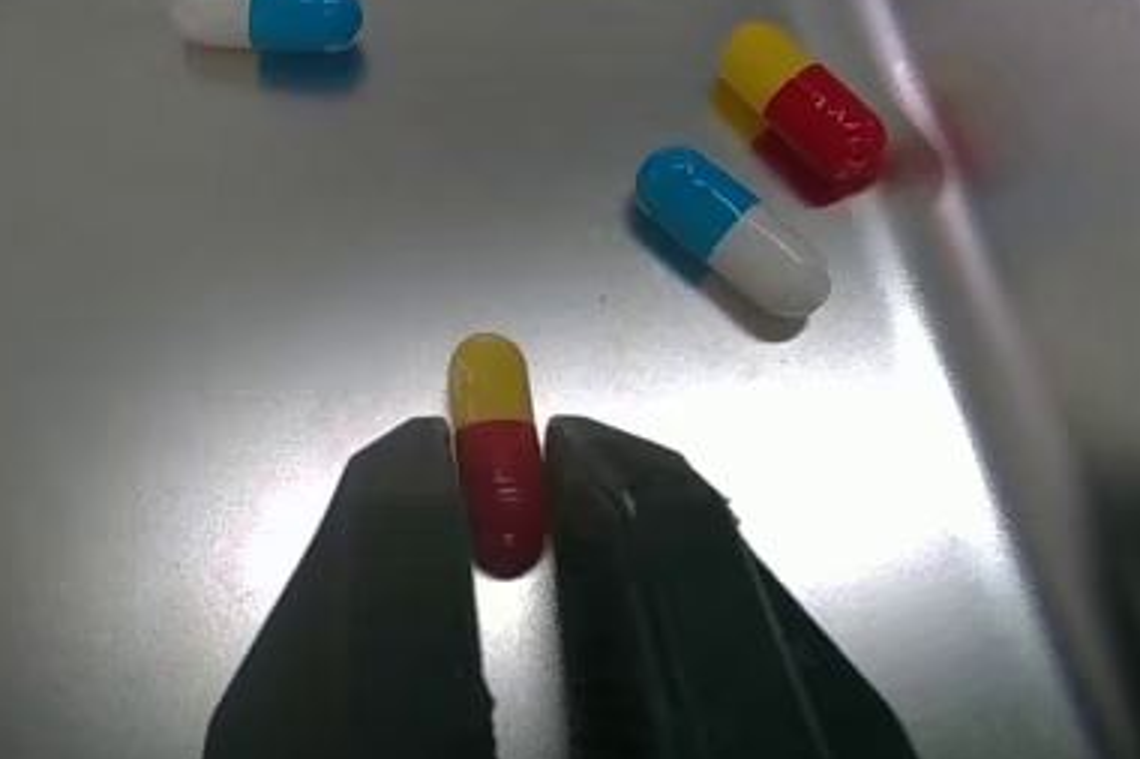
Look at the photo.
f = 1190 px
- From the camera's view, does the blue-white capsule at (226, 10) sit to the right or to the left of the red-and-yellow capsule at (832, 130)?
- left
- The blue-white capsule at (226, 10) doesn't move. Which direction in the frame, up or down, does the red-and-yellow capsule at (832, 130) have to travel to reach it?
- up
